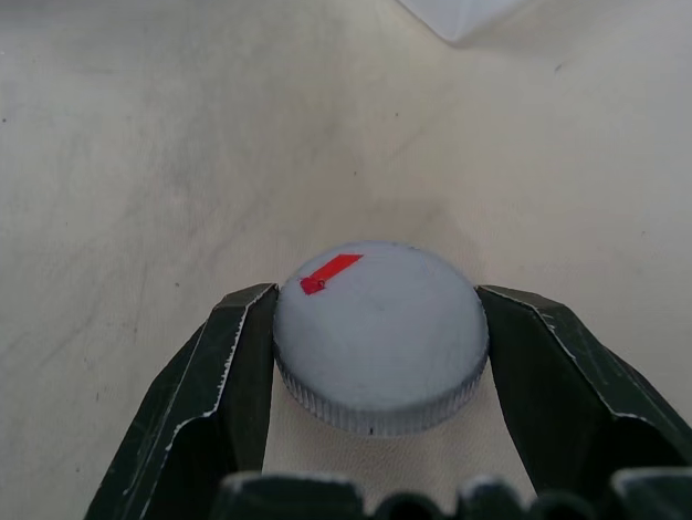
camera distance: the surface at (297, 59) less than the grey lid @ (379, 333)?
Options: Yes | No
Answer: No
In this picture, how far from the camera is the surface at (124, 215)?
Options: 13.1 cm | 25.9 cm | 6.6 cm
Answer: 13.1 cm
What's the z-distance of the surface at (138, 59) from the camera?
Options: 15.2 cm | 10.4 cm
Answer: 15.2 cm
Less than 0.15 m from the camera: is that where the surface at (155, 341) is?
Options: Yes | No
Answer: Yes
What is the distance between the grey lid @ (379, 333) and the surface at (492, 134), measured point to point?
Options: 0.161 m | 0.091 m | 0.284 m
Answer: 0.091 m
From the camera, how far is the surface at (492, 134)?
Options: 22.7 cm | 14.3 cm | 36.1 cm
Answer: 14.3 cm
